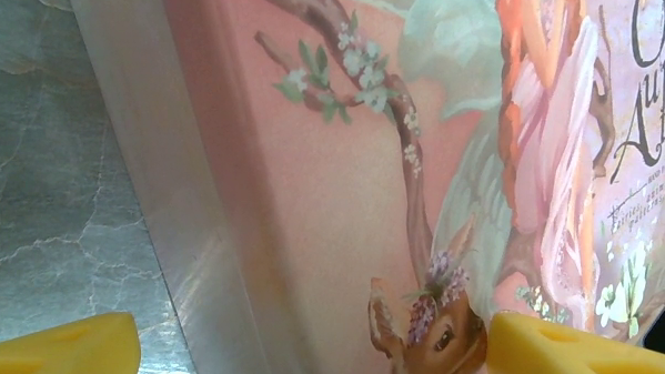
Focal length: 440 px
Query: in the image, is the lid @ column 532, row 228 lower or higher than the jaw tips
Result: Higher
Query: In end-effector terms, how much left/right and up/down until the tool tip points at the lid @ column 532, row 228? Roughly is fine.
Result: Right 0.05 m / up 0.02 m
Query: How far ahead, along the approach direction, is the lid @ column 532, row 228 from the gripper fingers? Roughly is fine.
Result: 0.01 m
